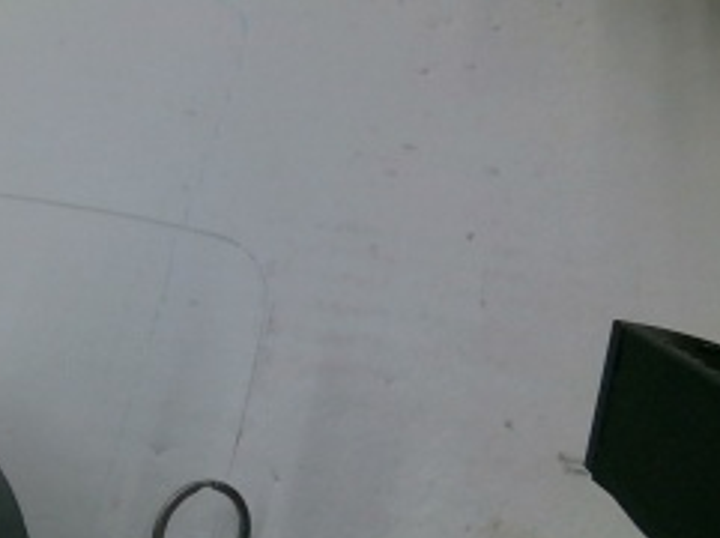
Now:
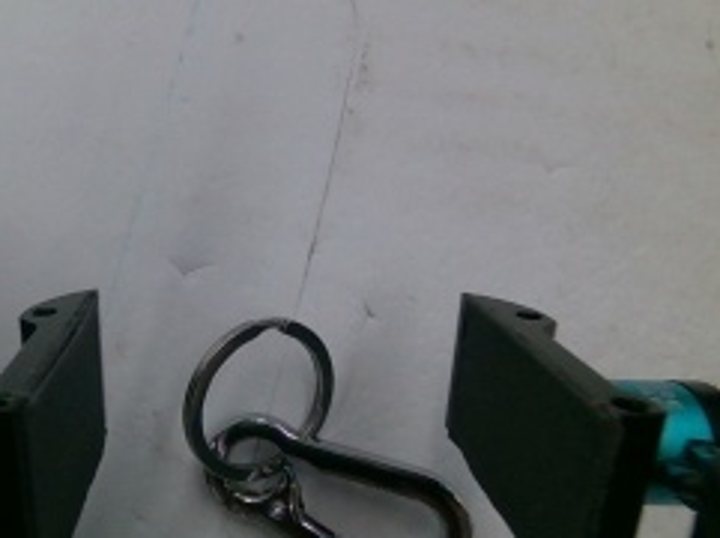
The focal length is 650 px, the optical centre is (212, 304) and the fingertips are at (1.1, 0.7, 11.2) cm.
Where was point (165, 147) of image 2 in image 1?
[147, 372]
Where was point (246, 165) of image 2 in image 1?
[197, 383]
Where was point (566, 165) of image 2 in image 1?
[398, 380]
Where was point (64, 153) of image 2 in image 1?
[82, 376]
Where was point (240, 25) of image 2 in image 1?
[194, 295]
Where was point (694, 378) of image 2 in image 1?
[485, 516]
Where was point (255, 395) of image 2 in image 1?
[202, 532]
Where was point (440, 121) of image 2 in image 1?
[319, 353]
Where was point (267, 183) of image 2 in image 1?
[210, 394]
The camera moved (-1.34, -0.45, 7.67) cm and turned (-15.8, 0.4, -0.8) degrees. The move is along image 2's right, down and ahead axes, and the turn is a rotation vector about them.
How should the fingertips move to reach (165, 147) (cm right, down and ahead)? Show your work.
Match in image 1: (147, 372)
Lens distortion: small
Without the rotation = (147, 372) rotated by (15.8, -0.4, 0.8) degrees = (142, 190)
Shift in y = 190 - 147 = 43 px
Pixels from centre = 190 - 304 = -114 px
Depth = (focal length * move down - pixels from centre * move ahead) / shift = (650 * (-0.45) - (-114) * 7.67) / 43 = (-292.5 - (-874.38)) / 43 = 581.88 / 43 = 13.5 cm
Right of the camera = (x - centre x) * depth / focal length = (165 - 212) * 13.5 / 650 = -1.0 cm
Down from the camera = (y - centre y) * depth / focal length = (147 - 304) * 13.5 / 650 = -3.3 cm
From the fingertips = (right, down, depth) - fingertips = (-1.0, -3.3, 13.5) - (1.1, 0.7, 11.2) = (-2.1, -4.0, 2.3) cm
Between the fingers? no
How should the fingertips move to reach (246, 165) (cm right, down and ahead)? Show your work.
Match in image 1: (197, 383)
Lens distortion: small
Without the rotation = (197, 383) rotated by (15.8, -0.4, 0.8) degrees = (193, 202)
Shift in x = 193 - 246 = -53 px
Pixels from centre = 193 - 212 = -19 px
Depth = (focal length * move right - pixels from centre * move ahead) / shift = (650 * (-1.34) - (-19) * 7.67) / (-53) = (-871 - (-145.73)) / (-53) = -725.27 / (-53) = 13.7 cm
Right of the camera = (x - centre x) * depth / focal length = (246 - 212) * 13.7 / 650 = 0.7 cm
Down from the camera = (y - centre y) * depth / focal length = (165 - 304) * 13.7 / 650 = -2.9 cm
From the fingertips = (right, down, depth) - fingertips = (0.7, -2.9, 13.7) - (1.1, 0.7, 11.2) = (-0.4, -3.6, 2.5) cm
Between the fingers? no
